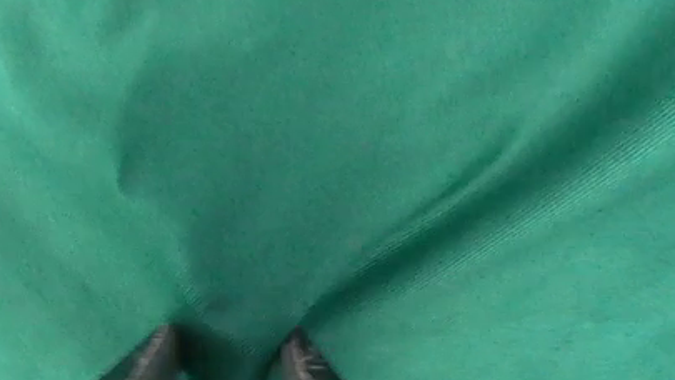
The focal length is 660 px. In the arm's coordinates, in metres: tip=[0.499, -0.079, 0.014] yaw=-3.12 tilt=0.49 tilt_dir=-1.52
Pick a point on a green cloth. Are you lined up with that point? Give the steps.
Green cloth: at (439, 112)
Spot straight below the gripper: (227, 340)
Offset right in the image: about 0.042 m
Offset up in the image: about 0.052 m
Image right, in the arm's axes = (cos(yaw), sin(yaw)) = (cos(-3.12), sin(-3.12)) = (-1.000, -0.022)
Image up, in the arm's axes = (-sin(yaw), cos(yaw)) = (0.022, -1.000)
Move = offset right * image right + offset up * image up = 0.042 * (-1.000, -0.022) + 0.052 * (0.022, -1.000) = (-0.041, -0.053) m
Target = tip + move = (0.499, -0.079) + (-0.041, -0.053) = (0.458, -0.132) m
Distance to move = sqrt((-0.041)^2 + (-0.053)^2) = 0.067 m
Lined up (within 0.02 m)? 0.067 >= 0.02, so no
